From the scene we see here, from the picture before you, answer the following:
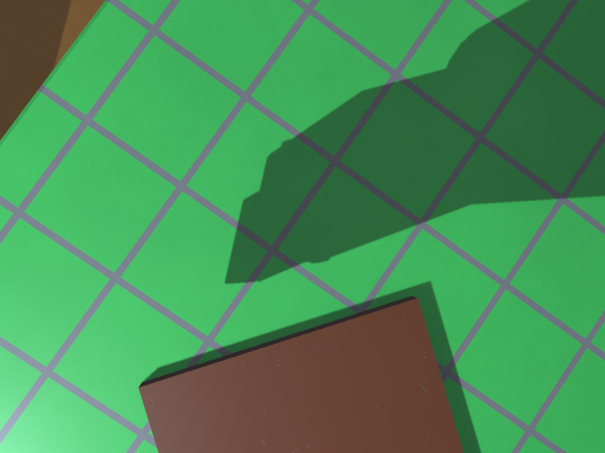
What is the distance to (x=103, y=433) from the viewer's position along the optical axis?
8.61 inches

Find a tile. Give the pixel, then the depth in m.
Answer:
(314, 409), 0.219 m

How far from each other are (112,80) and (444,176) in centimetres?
12.7

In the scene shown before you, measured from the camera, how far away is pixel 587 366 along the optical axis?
23.9cm

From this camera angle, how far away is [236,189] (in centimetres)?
22.5

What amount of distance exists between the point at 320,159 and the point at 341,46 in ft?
0.140

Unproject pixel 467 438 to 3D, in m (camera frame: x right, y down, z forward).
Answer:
(0.063, 0.080, 0.233)

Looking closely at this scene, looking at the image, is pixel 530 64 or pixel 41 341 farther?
pixel 530 64

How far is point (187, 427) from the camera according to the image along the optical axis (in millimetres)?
214

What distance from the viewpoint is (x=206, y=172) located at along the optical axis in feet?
0.734

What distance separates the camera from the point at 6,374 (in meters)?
0.215

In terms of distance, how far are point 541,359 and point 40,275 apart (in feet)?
0.617

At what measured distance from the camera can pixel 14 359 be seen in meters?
0.216

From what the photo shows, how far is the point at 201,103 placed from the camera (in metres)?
0.224

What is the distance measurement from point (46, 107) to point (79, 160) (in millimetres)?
21

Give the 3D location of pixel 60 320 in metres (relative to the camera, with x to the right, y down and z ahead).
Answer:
(-0.085, 0.033, 0.218)
